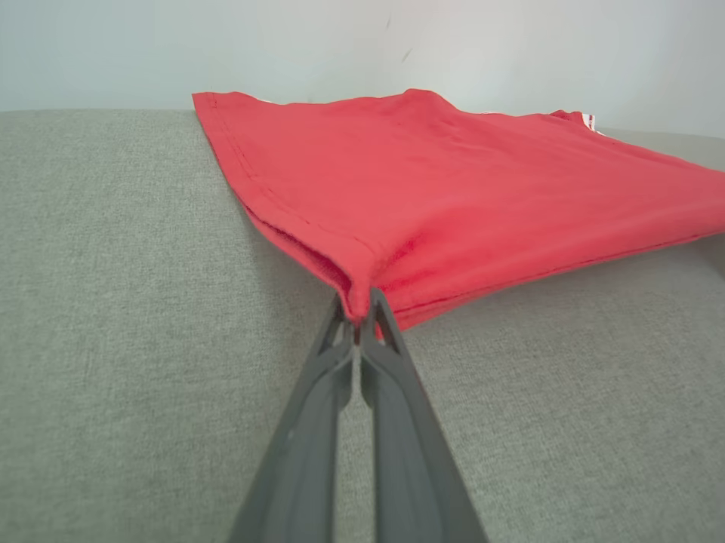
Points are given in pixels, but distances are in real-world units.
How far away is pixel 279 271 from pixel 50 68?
39.9cm

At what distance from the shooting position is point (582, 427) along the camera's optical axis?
16.4 cm

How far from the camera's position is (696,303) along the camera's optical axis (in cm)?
22.8

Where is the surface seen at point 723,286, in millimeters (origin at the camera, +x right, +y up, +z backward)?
(241, -11, -245)

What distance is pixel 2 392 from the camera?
0.130 m

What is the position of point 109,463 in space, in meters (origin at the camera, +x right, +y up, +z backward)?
(-0.087, -0.066, -0.124)

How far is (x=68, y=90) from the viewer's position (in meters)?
0.381

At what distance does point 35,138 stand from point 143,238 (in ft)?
0.449

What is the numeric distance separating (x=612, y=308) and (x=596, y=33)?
0.495 metres

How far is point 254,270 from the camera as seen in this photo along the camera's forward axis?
0.595 ft

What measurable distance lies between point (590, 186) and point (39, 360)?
32.2 cm

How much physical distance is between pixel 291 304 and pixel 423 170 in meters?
0.135

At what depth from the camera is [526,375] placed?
17.3 cm

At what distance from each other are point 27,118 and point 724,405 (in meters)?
0.470

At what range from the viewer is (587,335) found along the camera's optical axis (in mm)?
194

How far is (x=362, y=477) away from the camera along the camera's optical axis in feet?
0.446

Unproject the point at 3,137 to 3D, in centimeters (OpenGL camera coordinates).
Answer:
(-24.0, 8.9, -22.7)

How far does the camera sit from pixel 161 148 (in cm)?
23.8

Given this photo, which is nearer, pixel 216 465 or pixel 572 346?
pixel 216 465

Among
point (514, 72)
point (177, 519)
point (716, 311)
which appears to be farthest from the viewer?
point (514, 72)

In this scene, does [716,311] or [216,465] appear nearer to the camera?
[216,465]

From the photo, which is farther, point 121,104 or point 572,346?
point 121,104

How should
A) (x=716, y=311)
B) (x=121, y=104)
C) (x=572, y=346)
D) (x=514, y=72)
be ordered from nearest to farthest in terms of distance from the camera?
(x=572, y=346)
(x=716, y=311)
(x=121, y=104)
(x=514, y=72)
